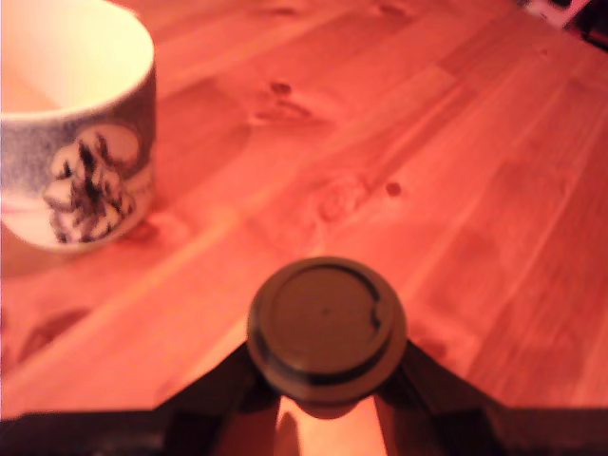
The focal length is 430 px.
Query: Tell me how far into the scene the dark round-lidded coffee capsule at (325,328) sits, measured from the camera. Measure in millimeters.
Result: 87
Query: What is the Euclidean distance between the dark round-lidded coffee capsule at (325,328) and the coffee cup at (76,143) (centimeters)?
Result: 11.3
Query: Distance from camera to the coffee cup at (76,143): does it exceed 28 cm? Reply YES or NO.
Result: NO
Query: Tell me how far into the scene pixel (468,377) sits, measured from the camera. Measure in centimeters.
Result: 20.1
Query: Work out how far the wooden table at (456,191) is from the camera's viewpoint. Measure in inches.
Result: 10.8
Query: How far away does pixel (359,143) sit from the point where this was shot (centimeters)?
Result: 28.3
